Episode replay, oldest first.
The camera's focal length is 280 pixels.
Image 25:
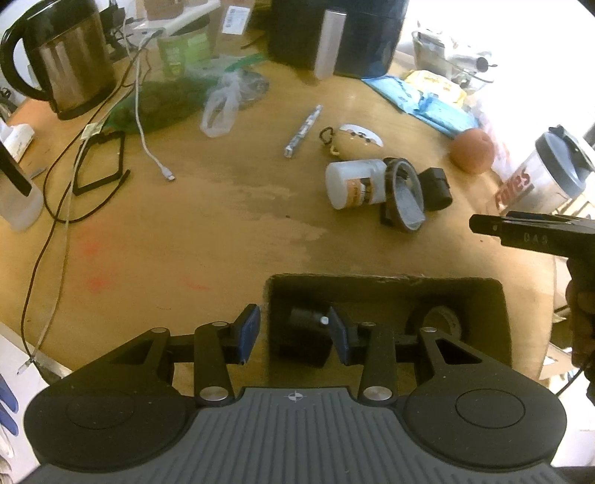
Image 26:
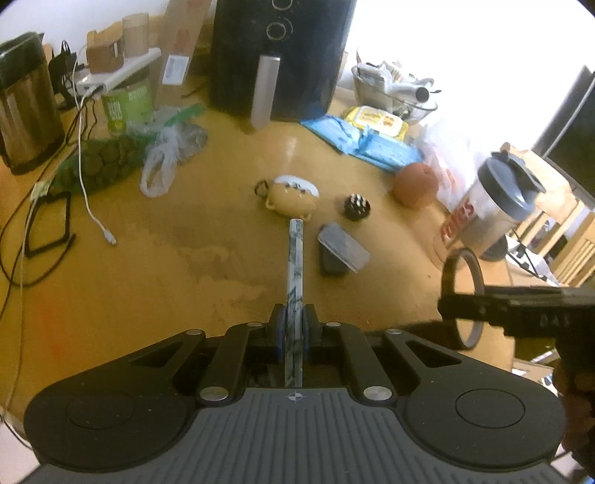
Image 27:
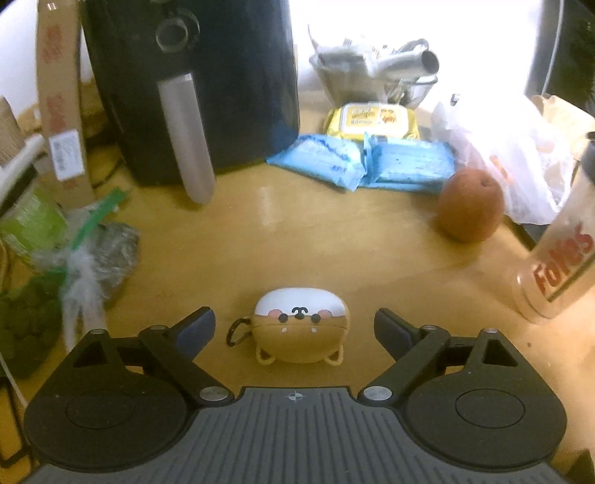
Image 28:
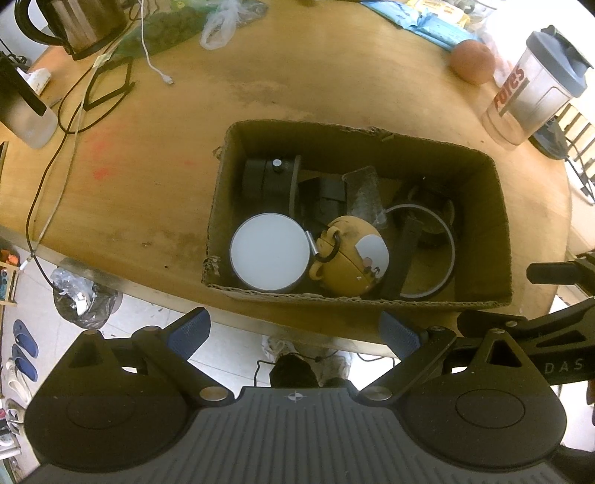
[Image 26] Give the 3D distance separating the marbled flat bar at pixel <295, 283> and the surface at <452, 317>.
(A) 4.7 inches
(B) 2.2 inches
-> A
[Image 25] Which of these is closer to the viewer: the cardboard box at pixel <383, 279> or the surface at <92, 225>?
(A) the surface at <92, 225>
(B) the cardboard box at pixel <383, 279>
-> B
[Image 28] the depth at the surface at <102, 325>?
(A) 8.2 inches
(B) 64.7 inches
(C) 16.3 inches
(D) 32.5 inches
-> D
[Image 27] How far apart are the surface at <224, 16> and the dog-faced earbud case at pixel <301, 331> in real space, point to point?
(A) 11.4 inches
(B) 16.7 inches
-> A
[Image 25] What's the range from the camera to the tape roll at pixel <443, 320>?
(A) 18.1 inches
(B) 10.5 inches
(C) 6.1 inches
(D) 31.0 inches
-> B
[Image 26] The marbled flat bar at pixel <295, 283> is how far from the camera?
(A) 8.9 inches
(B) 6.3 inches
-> B
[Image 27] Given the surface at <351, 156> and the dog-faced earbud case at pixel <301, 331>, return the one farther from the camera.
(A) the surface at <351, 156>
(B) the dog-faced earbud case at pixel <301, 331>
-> A
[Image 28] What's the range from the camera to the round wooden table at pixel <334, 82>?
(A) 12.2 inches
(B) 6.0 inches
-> A
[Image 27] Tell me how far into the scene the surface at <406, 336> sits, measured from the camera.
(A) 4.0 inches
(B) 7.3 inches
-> A
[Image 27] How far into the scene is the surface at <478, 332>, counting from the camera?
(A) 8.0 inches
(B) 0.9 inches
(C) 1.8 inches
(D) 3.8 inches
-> A
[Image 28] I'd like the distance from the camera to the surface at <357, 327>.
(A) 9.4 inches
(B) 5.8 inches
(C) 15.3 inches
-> A
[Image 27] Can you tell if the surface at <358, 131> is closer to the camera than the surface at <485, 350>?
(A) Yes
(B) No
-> B
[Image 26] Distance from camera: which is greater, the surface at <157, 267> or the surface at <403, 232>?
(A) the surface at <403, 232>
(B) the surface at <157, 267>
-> A
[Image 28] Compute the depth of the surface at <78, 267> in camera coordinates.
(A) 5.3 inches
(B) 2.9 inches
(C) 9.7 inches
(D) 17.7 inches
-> C
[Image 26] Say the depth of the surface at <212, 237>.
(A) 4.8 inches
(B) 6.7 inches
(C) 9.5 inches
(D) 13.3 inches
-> D
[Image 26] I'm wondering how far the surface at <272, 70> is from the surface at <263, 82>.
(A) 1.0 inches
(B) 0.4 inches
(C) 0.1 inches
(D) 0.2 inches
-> A
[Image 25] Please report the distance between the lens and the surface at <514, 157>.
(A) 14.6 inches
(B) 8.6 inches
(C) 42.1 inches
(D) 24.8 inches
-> A
